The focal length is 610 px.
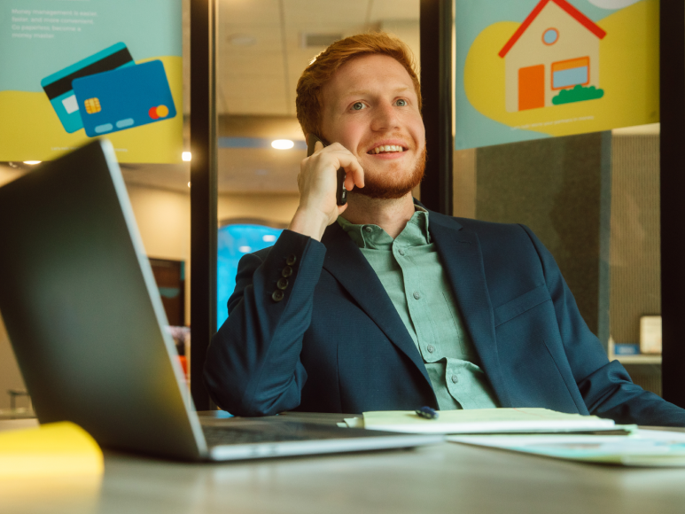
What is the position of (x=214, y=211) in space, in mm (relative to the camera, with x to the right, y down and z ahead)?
(-541, -192, 2575)

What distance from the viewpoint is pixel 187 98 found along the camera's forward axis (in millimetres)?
2578

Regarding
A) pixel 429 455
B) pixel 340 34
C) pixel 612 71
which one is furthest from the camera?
pixel 340 34

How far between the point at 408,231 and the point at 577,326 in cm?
46

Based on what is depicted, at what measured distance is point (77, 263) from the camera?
53 centimetres

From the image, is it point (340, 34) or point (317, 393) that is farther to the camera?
point (340, 34)

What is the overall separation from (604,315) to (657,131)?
0.70 meters

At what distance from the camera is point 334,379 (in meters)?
1.29

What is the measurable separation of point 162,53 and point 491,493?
2515mm

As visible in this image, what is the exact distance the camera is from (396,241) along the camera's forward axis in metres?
1.54

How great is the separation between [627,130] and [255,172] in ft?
5.25

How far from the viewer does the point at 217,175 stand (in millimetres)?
2599

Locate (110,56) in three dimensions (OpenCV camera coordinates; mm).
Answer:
(-971, -839, 2553)

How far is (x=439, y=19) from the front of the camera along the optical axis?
2535 mm

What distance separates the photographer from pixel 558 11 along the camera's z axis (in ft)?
7.87

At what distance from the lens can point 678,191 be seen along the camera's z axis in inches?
84.7

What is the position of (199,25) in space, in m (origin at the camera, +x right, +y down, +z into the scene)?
(-0.60, -0.97, 2.56)

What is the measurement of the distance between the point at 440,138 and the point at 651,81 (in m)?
0.79

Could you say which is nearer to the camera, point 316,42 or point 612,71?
point 612,71

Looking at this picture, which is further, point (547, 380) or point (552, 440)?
point (547, 380)

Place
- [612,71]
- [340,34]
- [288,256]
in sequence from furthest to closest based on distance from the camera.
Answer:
[340,34] > [612,71] > [288,256]

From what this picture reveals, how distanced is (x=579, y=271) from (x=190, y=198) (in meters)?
1.59

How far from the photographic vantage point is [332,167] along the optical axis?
144 centimetres
